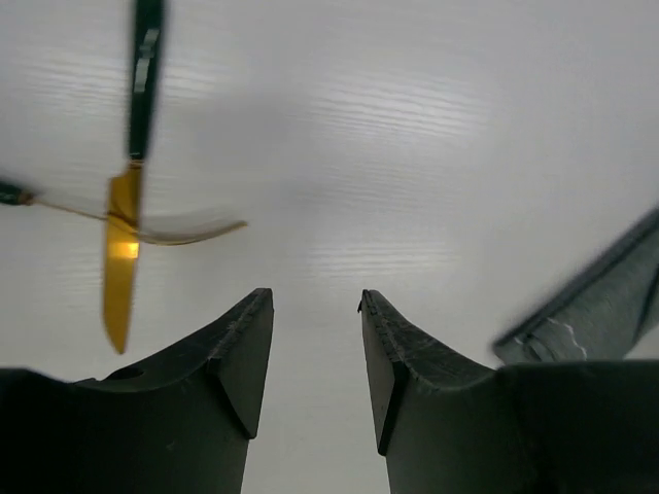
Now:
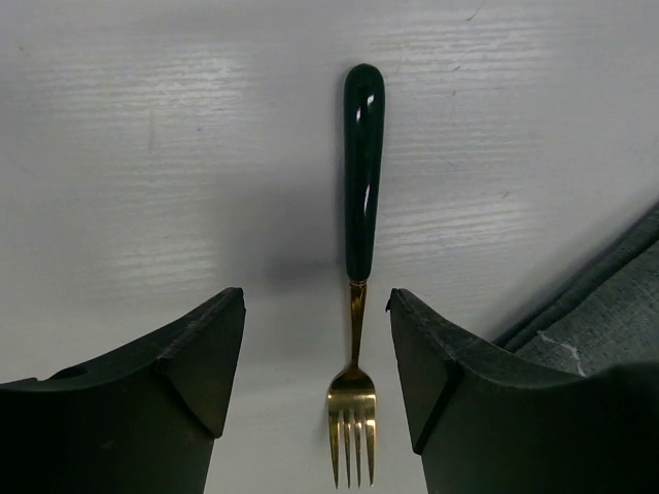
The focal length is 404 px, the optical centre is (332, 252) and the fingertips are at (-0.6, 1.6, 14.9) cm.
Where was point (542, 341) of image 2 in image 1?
[552, 324]
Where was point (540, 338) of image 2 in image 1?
[550, 322]
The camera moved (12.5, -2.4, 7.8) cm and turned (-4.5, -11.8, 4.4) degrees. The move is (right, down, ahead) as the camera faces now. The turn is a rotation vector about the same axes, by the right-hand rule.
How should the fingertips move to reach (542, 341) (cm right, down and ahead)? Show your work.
Match in image 1: (552, 324)
Lens distortion: small
Corrected for the turn = (552, 324) rotated by (4.5, 11.8, -4.4) degrees = (677, 277)
Shift in x = 677 - 542 = 135 px
Pixels from centre = 677 - 332 = 345 px
Depth = (focal length * move right - pixels from centre * move ahead) / shift = (404 * 12.5 - 345 * 7.8) / 135 = (5050 - 2691) / 135 = 2359 / 135 = 17.5 cm
Right of the camera = (x - centre x) * depth / focal length = (542 - 332) * 17.5 / 404 = 9.1 cm
Down from the camera = (y - centre y) * depth / focal length = (341 - 252) * 17.5 / 404 = 3.9 cm
From the fingertips = (right, down, depth) - fingertips = (9.1, 3.9, 17.5) - (-0.6, 1.6, 14.9) = (9.7, 2.3, 2.6) cm
Between the fingers? no
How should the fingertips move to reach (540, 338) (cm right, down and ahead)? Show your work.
Match in image 1: (550, 322)
Lens distortion: small
Corrected for the turn = (550, 322) rotated by (4.5, 11.8, -4.4) degrees = (674, 275)
Shift in x = 674 - 540 = 134 px
Pixels from centre = 674 - 332 = 342 px
Depth = (focal length * move right - pixels from centre * move ahead) / shift = (404 * 12.5 - 342 * 7.8) / 134 = (5050 - 2667.6) / 134 = 2382.4 / 134 = 17.8 cm
Right of the camera = (x - centre x) * depth / focal length = (540 - 332) * 17.8 / 404 = 9.2 cm
Down from the camera = (y - centre y) * depth / focal length = (338 - 252) * 17.8 / 404 = 3.8 cm
From the fingertips = (right, down, depth) - fingertips = (9.2, 3.8, 17.8) - (-0.6, 1.6, 14.9) = (9.8, 2.2, 2.9) cm
Between the fingers? no
